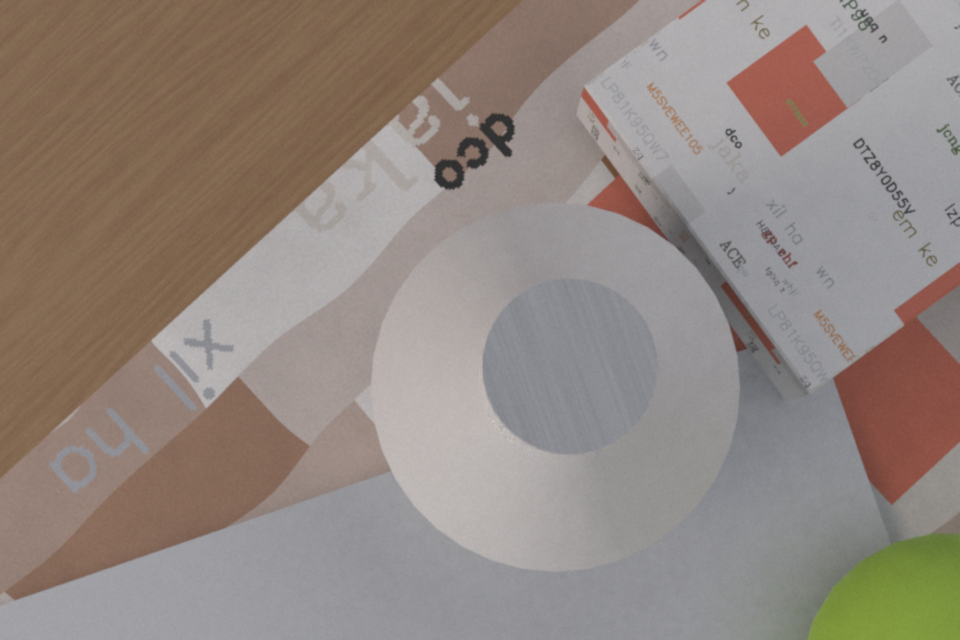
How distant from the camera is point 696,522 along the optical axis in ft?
2.81

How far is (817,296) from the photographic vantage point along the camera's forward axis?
796mm

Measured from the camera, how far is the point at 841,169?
2.618 feet

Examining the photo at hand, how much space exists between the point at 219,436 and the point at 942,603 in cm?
19.7

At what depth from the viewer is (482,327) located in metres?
0.63

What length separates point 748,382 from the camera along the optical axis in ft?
2.82

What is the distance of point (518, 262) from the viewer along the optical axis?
2.113 ft

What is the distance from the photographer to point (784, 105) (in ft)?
2.62

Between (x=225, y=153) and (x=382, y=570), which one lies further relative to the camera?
(x=225, y=153)

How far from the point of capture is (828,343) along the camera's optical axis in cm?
79.6

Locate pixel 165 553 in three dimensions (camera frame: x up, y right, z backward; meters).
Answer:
(-0.061, -0.082, -0.857)

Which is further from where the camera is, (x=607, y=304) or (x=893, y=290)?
(x=893, y=290)

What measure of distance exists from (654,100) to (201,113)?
969mm

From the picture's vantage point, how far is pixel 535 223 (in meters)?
0.66

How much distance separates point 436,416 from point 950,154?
0.678 ft

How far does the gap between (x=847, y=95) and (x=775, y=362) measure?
7.0 centimetres

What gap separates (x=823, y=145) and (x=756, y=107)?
0.062ft

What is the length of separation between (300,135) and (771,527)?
918 mm

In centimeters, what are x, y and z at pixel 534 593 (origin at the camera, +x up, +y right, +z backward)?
(-7.2, 1.4, -85.7)

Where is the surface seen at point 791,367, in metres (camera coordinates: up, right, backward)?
(-0.012, 0.076, -0.796)

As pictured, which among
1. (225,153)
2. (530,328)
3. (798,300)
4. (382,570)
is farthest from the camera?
(225,153)

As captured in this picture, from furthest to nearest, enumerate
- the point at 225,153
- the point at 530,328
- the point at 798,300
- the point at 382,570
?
the point at 225,153
the point at 382,570
the point at 798,300
the point at 530,328

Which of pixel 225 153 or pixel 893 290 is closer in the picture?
pixel 893 290
